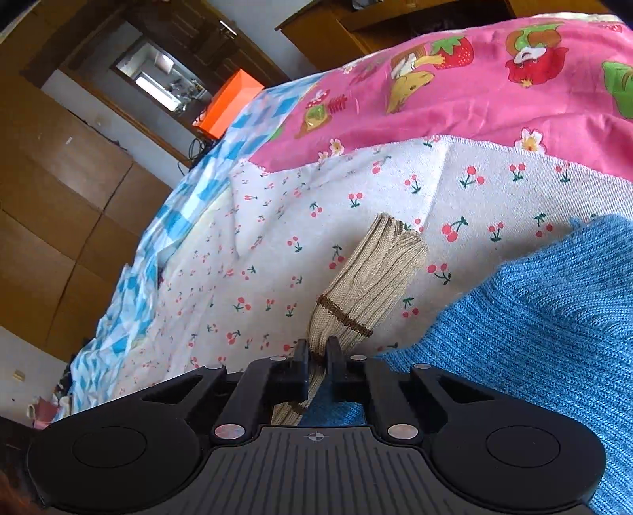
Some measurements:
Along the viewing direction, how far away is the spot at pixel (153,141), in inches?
Roughly 84.3 inches.
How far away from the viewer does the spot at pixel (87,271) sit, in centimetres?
It's about 168.3 centimetres away.
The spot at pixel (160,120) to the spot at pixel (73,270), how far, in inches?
Somewhere around 95.9 inches.
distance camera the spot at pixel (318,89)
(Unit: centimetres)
I'd estimate 39.9 centimetres.
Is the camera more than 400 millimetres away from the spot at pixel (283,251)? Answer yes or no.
No
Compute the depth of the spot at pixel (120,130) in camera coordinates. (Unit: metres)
It's 1.818 metres away.
